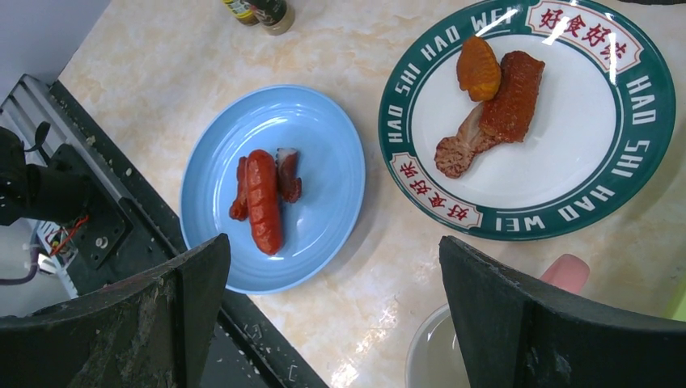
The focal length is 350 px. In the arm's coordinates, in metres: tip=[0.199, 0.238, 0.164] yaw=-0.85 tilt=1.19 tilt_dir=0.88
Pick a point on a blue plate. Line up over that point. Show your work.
Blue plate: pixel (322, 190)
Going straight down, the gripper lands at: (403, 272)
Error right in the image ≈ -0.069 m
Error up in the image ≈ 0.076 m
Image right, in the arm's axes = (cos(yaw), sin(yaw)) = (cos(-0.85), sin(-0.85)) = (0.660, -0.751)
Image up, in the arm's axes = (-sin(yaw), cos(yaw)) = (0.751, 0.660)
Move = error right × image right + error up × image up = -0.069 × (0.660, -0.751) + 0.076 × (0.751, 0.660) = (0.012, 0.102) m
Target = tip + move = (0.199, 0.238) + (0.012, 0.102) = (0.211, 0.340) m
Distance to move = √(0.012² + 0.102²) = 0.103 m
Lined up before the move (within 0.02 m)? 0.103 ≥ 0.02, so no
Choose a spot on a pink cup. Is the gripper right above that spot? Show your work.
Pink cup: pixel (449, 355)
Going straight down, the gripper lands at: (403, 272)
Error right in the image ≈ 0.036 m
Error up in the image ≈ -0.054 m
Image right, in the arm's axes = (cos(yaw), sin(yaw)) = (cos(-0.85), sin(-0.85)) = (0.660, -0.751)
Image up, in the arm's axes = (-sin(yaw), cos(yaw)) = (0.751, 0.660)
Move = error right × image right + error up × image up = 0.036 × (0.660, -0.751) + (-0.054) × (0.751, 0.660) = (-0.017, -0.063) m
Target = tip + move = (0.199, 0.238) + (-0.017, -0.063) = (0.182, 0.175) m
Distance to move = √((-0.017)² + (-0.063)²) = 0.065 m
Lined up (within 0.02 m)? 0.065 ≥ 0.02, so no
